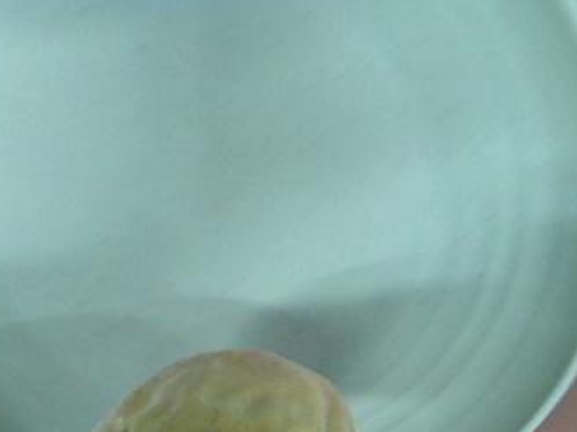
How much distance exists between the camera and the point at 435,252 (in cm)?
18.4

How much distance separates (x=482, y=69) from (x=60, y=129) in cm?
10.3

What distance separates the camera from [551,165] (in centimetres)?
16.5

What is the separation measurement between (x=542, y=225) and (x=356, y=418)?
0.276 feet

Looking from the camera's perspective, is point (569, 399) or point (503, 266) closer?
point (503, 266)

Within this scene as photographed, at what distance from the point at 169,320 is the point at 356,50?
94 millimetres

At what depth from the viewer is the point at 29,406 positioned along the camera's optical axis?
0.215 metres

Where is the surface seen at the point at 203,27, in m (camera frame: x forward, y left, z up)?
(0.159, 0.020, 0.043)

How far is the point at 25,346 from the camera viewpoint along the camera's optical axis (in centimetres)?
20.5

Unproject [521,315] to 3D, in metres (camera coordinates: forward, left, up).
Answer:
(0.183, -0.062, -0.027)

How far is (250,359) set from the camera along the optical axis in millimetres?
160

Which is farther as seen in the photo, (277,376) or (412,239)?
(412,239)

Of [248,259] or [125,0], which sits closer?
[125,0]

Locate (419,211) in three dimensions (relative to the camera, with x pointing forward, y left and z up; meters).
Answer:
(0.180, -0.034, 0.001)

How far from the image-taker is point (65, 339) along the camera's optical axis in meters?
0.204

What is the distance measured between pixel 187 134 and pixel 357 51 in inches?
1.81

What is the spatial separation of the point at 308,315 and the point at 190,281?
0.035 meters

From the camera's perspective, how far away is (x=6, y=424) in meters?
0.216

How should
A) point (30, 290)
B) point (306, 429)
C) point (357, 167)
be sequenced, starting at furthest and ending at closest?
point (30, 290), point (357, 167), point (306, 429)

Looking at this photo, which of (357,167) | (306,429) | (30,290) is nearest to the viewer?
(306,429)

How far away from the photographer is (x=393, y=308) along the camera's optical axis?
0.193 m

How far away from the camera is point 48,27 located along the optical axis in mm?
160
